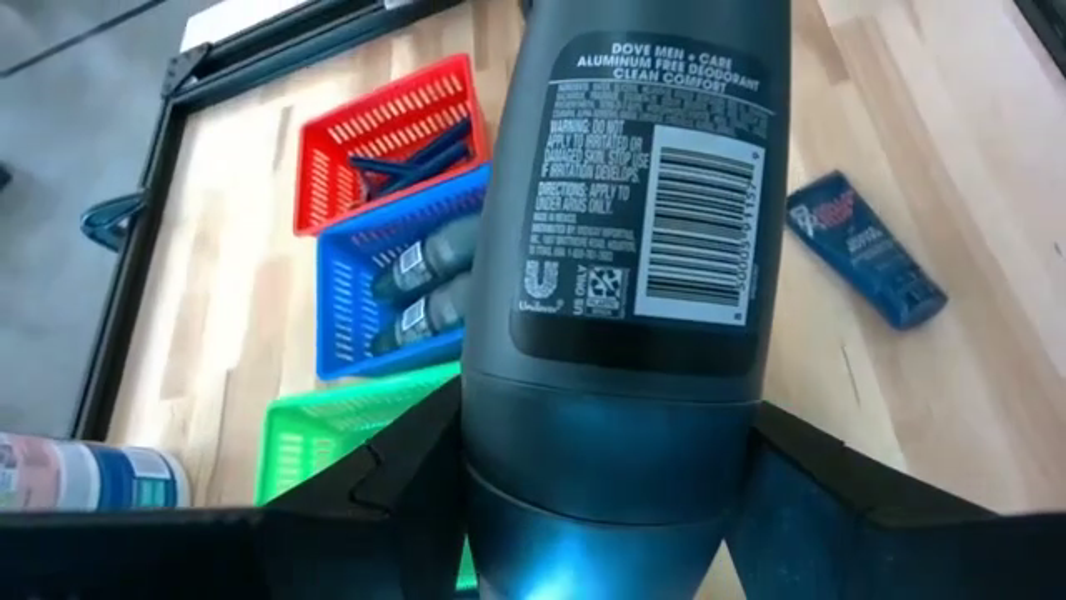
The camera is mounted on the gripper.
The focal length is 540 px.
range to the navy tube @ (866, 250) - 29.3 centimetres
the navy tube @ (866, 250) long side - 10.0 centimetres
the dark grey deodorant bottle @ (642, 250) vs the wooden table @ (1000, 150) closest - the dark grey deodorant bottle
